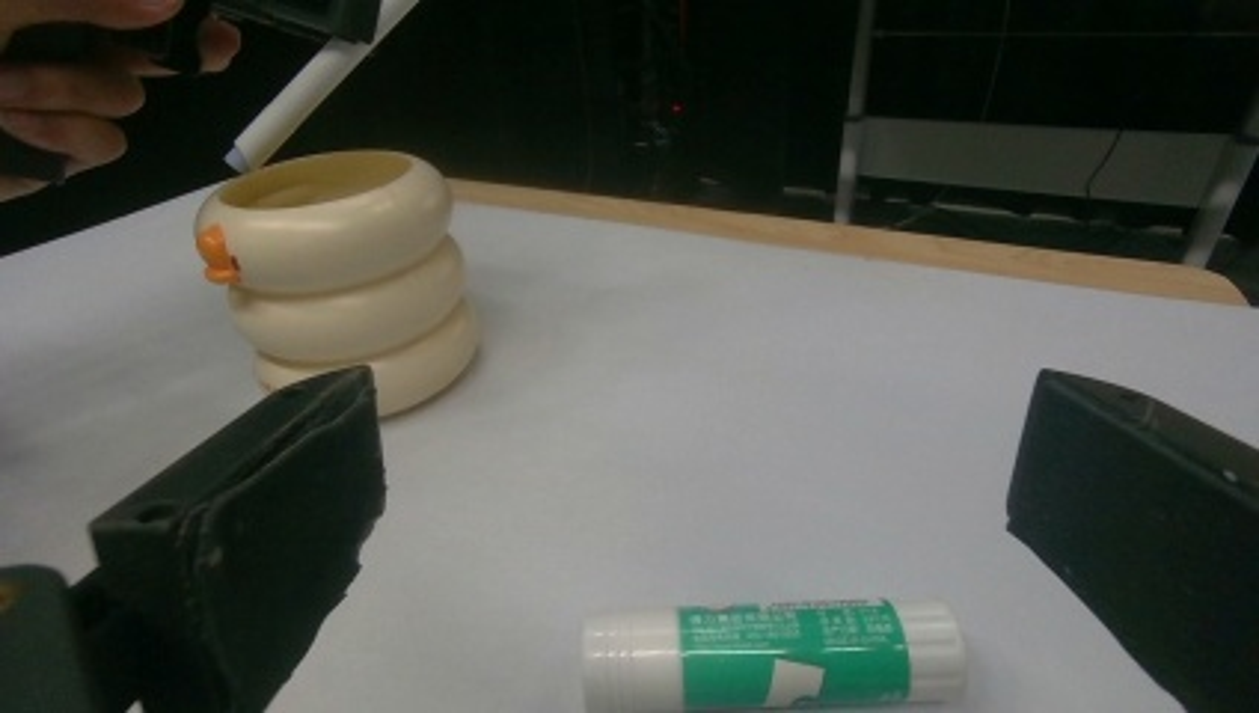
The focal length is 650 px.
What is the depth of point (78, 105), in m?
0.242
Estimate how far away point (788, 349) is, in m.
0.320
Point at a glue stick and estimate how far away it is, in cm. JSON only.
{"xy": [850, 652], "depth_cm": 16.2}
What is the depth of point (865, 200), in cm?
177.6
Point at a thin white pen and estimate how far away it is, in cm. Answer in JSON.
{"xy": [339, 57], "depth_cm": 25.6}
